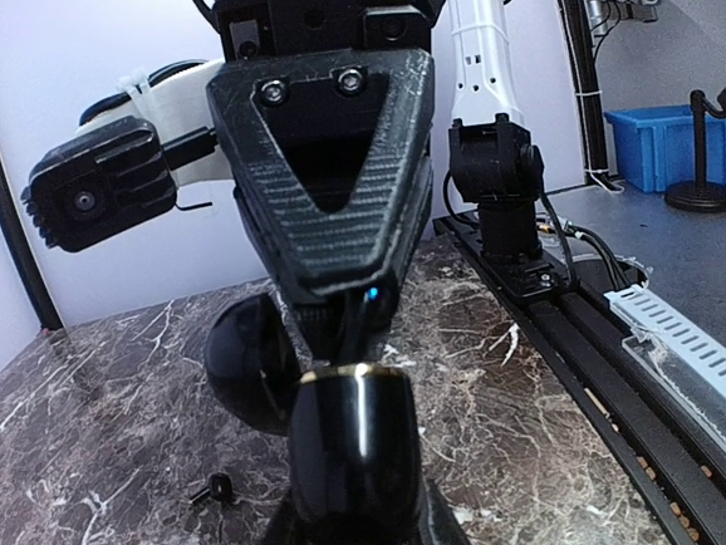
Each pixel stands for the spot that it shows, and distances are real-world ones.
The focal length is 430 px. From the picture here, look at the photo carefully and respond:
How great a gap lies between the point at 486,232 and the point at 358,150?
1.126 feet

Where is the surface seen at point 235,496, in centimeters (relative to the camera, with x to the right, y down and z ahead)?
(-7.9, 14.0, 23.6)

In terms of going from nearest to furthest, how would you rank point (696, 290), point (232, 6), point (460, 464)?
point (232, 6), point (460, 464), point (696, 290)

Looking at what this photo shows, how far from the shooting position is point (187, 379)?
0.379 metres

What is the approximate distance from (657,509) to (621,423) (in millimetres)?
68

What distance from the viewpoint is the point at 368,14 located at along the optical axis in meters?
0.107

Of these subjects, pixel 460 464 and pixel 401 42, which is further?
pixel 460 464

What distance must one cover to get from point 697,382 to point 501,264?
0.243 metres

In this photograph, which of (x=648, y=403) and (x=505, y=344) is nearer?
(x=648, y=403)

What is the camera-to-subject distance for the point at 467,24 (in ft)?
1.199

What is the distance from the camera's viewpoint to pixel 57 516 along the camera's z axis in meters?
0.225

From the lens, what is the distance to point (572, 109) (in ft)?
1.997

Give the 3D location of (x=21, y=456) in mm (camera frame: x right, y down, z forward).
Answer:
(-325, 177, 295)

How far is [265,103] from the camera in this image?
108 mm

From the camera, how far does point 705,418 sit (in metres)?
0.186

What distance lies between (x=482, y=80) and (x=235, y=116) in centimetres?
33.5

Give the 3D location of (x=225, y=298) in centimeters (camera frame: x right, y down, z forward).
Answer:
(-18.5, 3.5, 55.9)

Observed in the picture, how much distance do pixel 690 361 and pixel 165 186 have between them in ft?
1.059

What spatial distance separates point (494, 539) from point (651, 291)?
0.265m

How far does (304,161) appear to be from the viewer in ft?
0.400

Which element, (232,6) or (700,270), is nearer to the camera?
(232,6)

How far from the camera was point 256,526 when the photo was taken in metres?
0.211

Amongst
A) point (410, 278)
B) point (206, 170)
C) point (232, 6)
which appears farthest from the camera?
point (410, 278)
